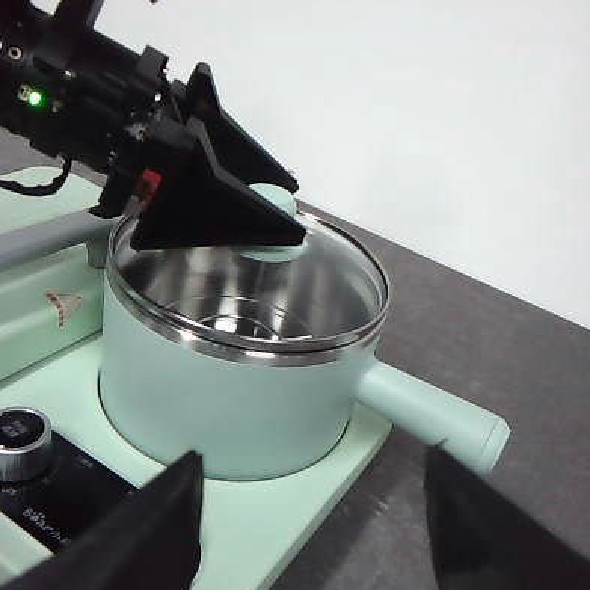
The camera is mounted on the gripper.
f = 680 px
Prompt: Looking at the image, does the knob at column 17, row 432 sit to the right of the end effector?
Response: Nope

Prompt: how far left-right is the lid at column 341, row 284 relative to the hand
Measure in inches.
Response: 0.7 inches to the right

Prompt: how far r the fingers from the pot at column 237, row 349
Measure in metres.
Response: Roughly 0.197 metres

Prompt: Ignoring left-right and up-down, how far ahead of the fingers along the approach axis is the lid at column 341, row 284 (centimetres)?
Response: Roughly 28.3 centimetres

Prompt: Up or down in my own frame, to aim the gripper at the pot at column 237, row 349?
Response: Down

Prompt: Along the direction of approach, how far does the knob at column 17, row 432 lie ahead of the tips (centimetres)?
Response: Roughly 18.0 centimetres

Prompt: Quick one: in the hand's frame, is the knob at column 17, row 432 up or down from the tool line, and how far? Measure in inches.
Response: 4.0 inches down

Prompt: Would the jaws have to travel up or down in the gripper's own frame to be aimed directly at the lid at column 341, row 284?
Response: Down

